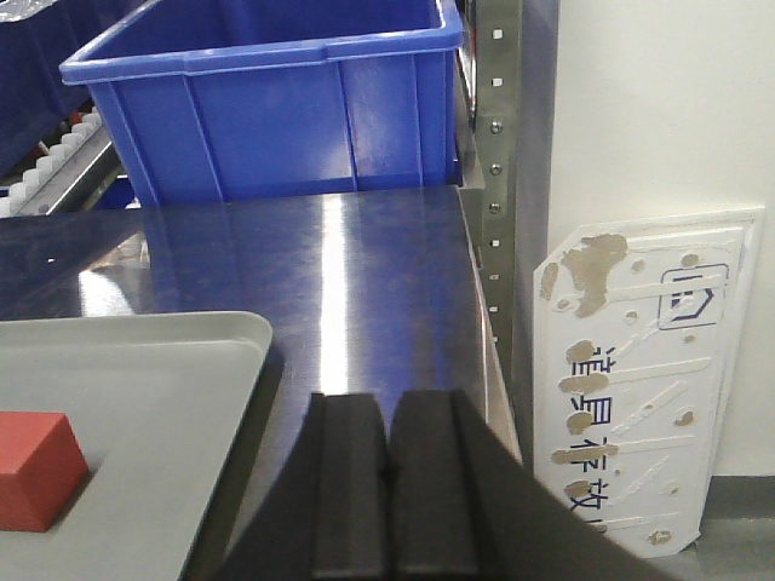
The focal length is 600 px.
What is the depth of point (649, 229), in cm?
80.8
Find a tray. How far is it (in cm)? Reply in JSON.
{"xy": [151, 387], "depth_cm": 34.4}
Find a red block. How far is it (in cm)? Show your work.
Position in the image: (44, 469)
Edges: (43, 413), (43, 530)
Size in pixels = 530 - 413 = 117 px
Actual size ≈ 5.0 cm
Distance from the camera = focal length × actual size / size in pixels = 600 × 5.0 / 117 = 25.6 cm
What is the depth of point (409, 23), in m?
0.87
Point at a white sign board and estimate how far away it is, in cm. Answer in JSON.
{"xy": [638, 301], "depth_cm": 84.9}
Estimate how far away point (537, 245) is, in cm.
84.7
